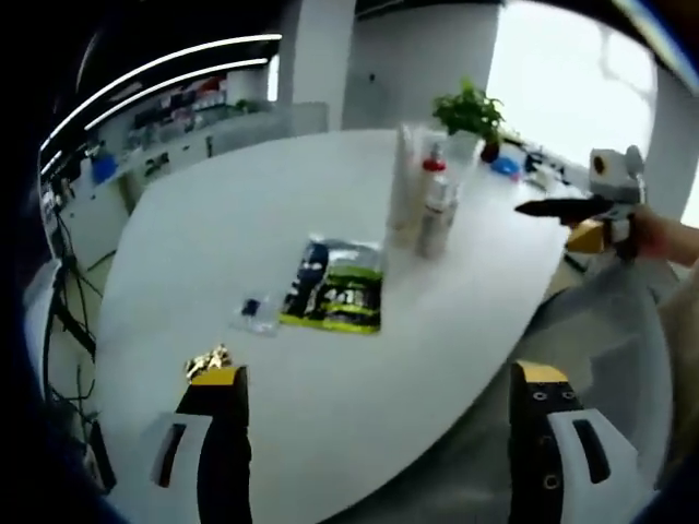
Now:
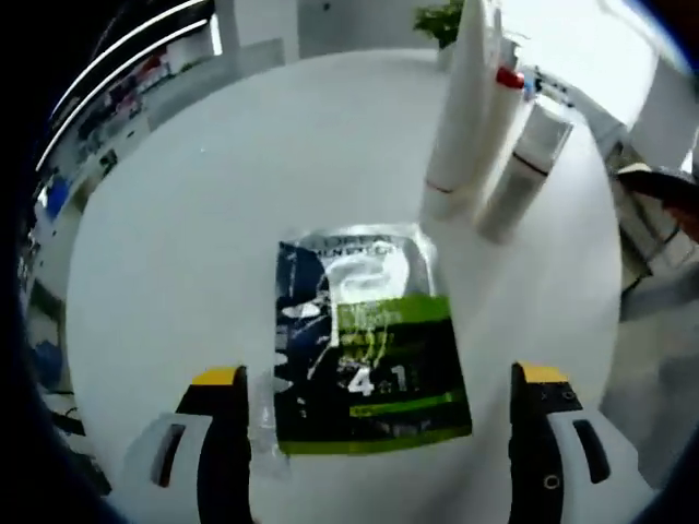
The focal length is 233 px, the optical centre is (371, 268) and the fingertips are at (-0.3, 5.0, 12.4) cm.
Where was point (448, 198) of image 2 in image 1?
[398, 231]
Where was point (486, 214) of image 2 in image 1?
[418, 240]
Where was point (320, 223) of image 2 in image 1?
[334, 235]
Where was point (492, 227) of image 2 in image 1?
[421, 249]
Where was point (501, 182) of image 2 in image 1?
[421, 221]
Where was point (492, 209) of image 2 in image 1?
[419, 237]
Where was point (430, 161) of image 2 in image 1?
[390, 211]
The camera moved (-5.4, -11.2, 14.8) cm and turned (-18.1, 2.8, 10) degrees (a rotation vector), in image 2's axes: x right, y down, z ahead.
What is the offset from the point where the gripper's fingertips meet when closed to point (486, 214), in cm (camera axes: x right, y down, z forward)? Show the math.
Same point in image 1: (418, 240)
Lens distortion: too large to triangulate
Depth by eye ≈ 16.4 cm
Right of the camera ≈ 9.0 cm
Down from the camera ≈ -4.3 cm
From the fingertips = (right, down, depth) − fingertips = (9.0, -4.3, 16.4) − (-0.3, 5.0, 12.4) = (9.3, -9.3, 4.0) cm
Would closing now pinch that exact spot? no
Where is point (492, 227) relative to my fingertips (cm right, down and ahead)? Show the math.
Same point in image 1: (421, 249)
Lens distortion: too large to triangulate
Depth by eye ≈ 16.6 cm
Right of the camera ≈ 9.6 cm
Down from the camera ≈ -3.3 cm
From the fingertips = (right, down, depth) − fingertips = (9.6, -3.3, 16.6) − (-0.3, 5.0, 12.4) = (9.9, -8.3, 4.2) cm
Would closing now pinch that exact spot? no
